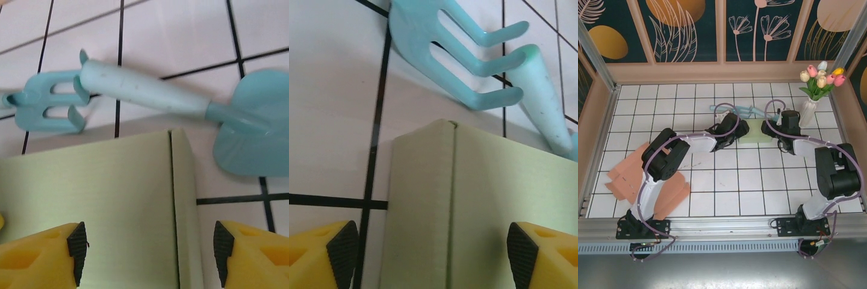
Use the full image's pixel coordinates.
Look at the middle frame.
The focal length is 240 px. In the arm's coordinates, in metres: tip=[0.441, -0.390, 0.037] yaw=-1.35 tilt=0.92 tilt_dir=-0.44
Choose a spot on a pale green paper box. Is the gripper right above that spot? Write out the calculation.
Pale green paper box: at (508, 180)
Spot straight below the gripper: (433, 232)
Offset right in the image: about 0.029 m
Offset up in the image: about 0.021 m
Image right, in the arm's axes = (cos(yaw), sin(yaw)) = (cos(-1.35), sin(-1.35)) = (0.219, -0.976)
Image up, in the arm's axes = (-sin(yaw), cos(yaw)) = (0.976, 0.219)
Move = offset right * image right + offset up * image up = 0.029 * (0.219, -0.976) + 0.021 * (0.976, 0.219) = (0.027, -0.024) m
Target = tip + move = (0.441, -0.390) + (0.027, -0.024) = (0.468, -0.414) m
Distance to move = sqrt(0.027^2 + (-0.024)^2) = 0.036 m
Lined up (within 0.02 m)? 0.036 >= 0.02, so no
